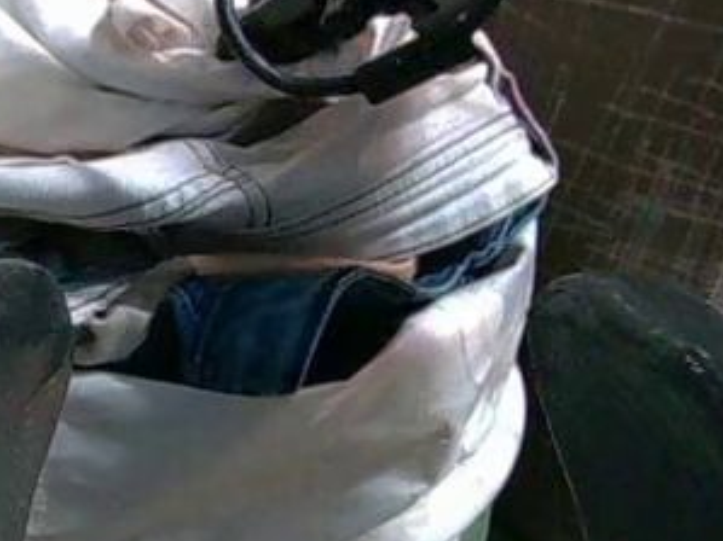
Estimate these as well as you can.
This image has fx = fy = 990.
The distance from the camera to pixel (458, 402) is 378 millimetres.
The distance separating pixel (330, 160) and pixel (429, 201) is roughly 44 millimetres.
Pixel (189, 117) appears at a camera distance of 356 millimetres.
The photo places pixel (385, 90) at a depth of 316 millimetres.
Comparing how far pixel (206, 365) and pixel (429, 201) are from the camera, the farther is pixel (429, 201).
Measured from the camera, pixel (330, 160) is 328 millimetres away.
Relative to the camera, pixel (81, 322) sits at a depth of 296 millimetres.
